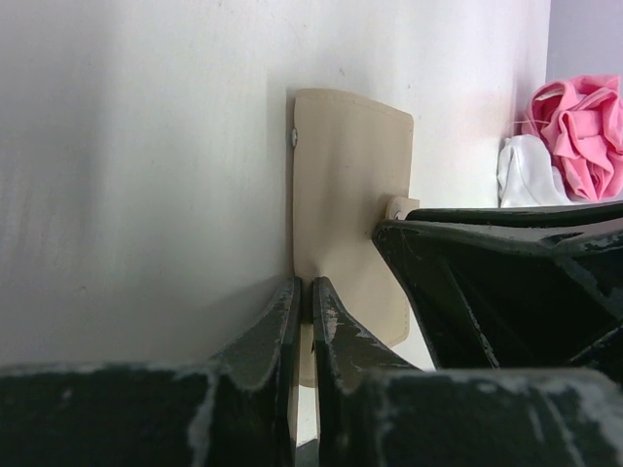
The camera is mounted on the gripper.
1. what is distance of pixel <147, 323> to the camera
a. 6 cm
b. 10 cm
b
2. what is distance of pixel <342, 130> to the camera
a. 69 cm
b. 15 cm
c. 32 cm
b
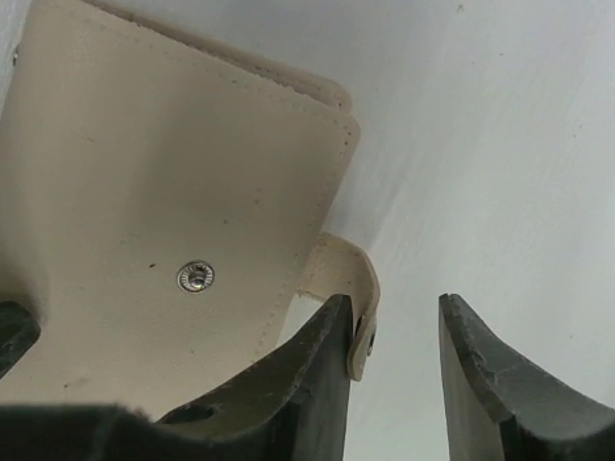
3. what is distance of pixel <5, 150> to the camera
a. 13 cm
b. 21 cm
a
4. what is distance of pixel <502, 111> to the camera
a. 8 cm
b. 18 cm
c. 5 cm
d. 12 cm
b
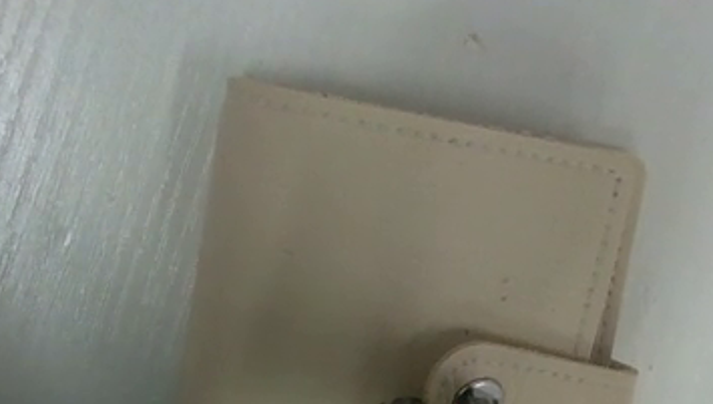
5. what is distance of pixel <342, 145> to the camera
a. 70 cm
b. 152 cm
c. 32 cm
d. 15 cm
d
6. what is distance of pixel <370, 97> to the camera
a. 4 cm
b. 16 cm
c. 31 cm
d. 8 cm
b
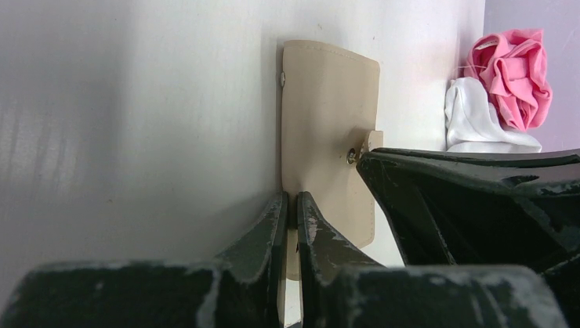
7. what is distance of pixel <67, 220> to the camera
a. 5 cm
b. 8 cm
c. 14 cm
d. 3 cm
b
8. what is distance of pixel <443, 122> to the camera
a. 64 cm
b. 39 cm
b
